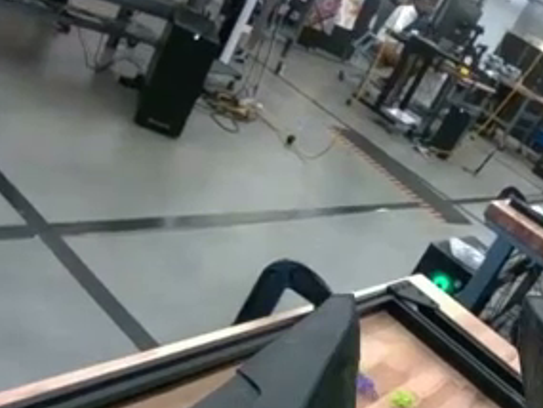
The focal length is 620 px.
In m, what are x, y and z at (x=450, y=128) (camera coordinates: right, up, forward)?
(1.637, 0.692, 5.486)

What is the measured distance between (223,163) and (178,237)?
3.203 feet

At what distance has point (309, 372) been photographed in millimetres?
74

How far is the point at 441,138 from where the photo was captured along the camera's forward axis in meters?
5.536

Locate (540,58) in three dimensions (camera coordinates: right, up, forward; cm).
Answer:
(229.8, 126.2, 501.4)

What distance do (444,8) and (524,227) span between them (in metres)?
4.048

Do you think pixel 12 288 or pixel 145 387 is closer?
pixel 145 387

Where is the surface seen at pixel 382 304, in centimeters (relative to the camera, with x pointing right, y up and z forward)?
(14.0, -12.6, 76.8)

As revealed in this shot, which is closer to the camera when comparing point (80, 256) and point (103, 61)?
point (80, 256)

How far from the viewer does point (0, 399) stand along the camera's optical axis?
424 mm

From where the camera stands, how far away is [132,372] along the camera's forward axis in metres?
0.487

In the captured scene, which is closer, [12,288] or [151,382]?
[151,382]

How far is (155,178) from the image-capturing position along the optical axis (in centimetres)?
296.5

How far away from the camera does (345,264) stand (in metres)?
3.011

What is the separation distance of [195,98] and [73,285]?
165.1 centimetres

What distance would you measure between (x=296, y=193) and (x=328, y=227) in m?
0.353

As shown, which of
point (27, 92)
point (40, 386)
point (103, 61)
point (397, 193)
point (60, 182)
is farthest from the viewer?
point (397, 193)

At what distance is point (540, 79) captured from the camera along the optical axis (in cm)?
505.6

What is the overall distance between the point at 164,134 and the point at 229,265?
1195 mm

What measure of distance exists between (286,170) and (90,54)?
139.8 centimetres

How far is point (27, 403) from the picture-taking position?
426 millimetres

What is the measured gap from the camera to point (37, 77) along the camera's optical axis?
11.188 feet

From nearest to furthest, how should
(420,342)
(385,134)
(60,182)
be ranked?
(420,342) < (60,182) < (385,134)
